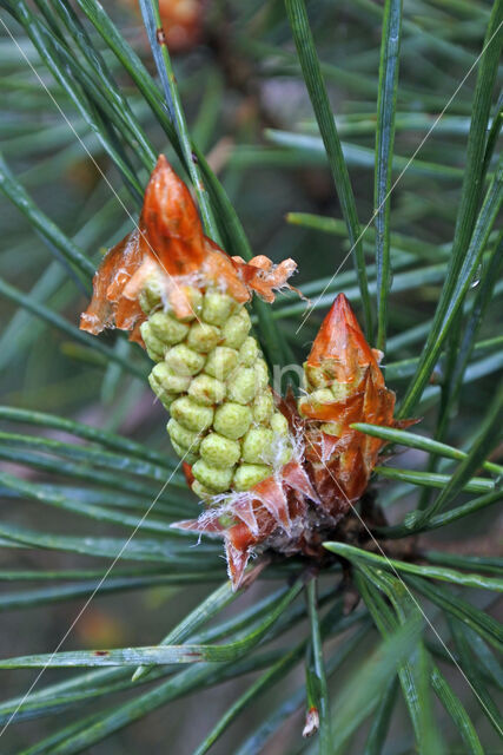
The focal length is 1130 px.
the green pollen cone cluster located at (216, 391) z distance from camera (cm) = 8.0
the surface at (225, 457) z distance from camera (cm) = 8.3
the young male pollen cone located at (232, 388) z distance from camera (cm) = 8.1
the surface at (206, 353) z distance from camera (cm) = 8.0
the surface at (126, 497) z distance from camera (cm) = 11.1
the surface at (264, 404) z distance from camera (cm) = 8.4
